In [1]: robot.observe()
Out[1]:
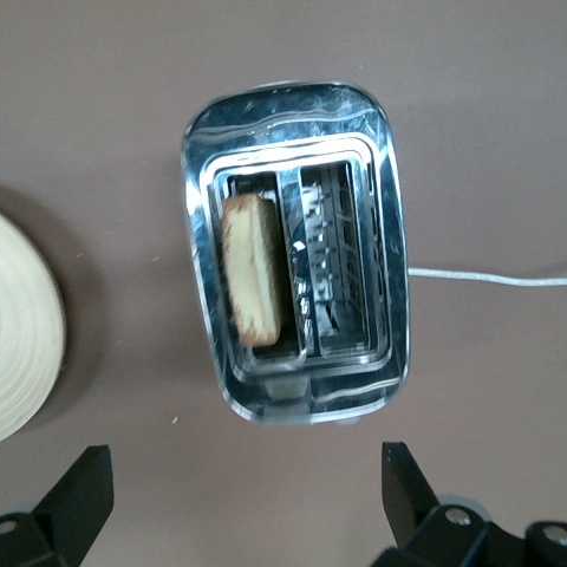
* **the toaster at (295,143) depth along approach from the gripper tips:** 16 cm
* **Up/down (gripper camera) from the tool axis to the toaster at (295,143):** up
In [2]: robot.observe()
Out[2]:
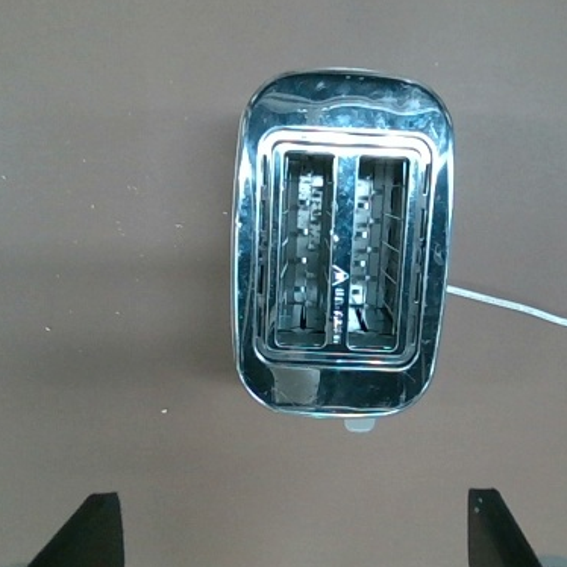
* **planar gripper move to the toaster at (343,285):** right 2 cm, then up 3 cm
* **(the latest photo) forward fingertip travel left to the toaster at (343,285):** 26 cm
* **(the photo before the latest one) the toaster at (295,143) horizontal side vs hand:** right
